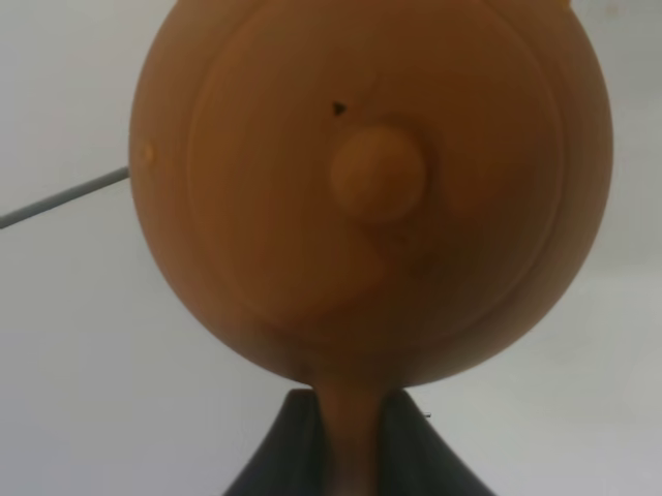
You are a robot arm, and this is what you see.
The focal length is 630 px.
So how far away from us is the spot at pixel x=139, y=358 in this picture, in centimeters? I'd estimate 31.0 centimeters.
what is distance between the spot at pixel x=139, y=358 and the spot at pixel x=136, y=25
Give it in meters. Around 0.156 meters.
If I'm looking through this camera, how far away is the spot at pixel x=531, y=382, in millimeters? Close to 252 millimeters.
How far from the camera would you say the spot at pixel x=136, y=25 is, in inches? Maybe 9.6 inches.
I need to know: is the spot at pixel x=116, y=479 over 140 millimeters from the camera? yes
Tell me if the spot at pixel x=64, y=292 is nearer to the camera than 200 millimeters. no
